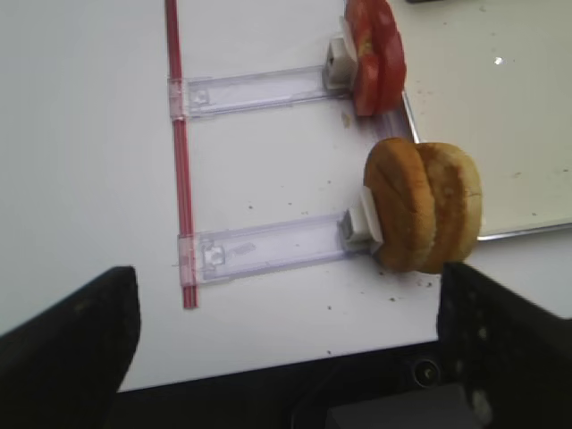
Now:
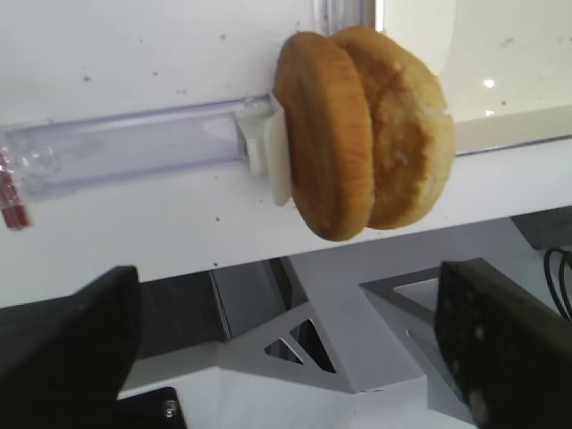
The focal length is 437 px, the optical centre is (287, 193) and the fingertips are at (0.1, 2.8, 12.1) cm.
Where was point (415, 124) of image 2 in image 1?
[450, 165]
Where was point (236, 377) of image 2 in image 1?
out of view
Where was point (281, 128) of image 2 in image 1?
[370, 194]
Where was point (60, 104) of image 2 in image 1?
[234, 220]
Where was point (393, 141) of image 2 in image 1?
[441, 184]
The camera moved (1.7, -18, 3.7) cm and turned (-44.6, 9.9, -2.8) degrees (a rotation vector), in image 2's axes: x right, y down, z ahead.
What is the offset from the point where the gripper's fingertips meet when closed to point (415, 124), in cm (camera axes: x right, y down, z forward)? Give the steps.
In image 1: (450, 165)
Lens distortion: small
Corrected for the turn = (450, 165) rotated by (44.6, -9.9, 2.8) degrees = (431, -266)
Parallax in y = -266 - 124 = -390 px
Pixels from centre = -266 - 193 = -459 px
Depth = (focal length * move down - pixels from centre * move ahead) / parallax = (437 * (-18) - (-459) * 3.7) / (-390) = (-7866 - (-1698.3)) / (-390) = -6167.7 / (-390) = 15.8 cm
Right of the camera = (x - centre x) * depth / focal length = (415 - 287) * 15.8 / 437 = 4.6 cm
Down from the camera = (y - centre y) * depth / focal length = (124 - 193) * 15.8 / 437 = -2.5 cm
Offset = (right, down, depth) - fingertips = (4.6, -2.5, 15.8) - (0.1, 2.8, 12.1) = (4.5, -5.3, 3.7) cm
Between the fingers? no
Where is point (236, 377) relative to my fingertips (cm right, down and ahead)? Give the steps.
In image 1: out of view, so can't triangulate
Depth by eye ~ 27.1 cm
Right of the camera = (x - centre x) * depth / focal length = (236 - 287) * 27.1 / 437 = -3.2 cm
Down from the camera = (y - centre y) * depth / focal length = (377 - 193) * 27.1 / 437 = 11.4 cm
Offset = (right, down, depth) - fingertips = (-3.2, 11.4, 27.1) - (0.1, 2.8, 12.1) = (-3.3, 8.6, 15.0) cm
Between the fingers? no
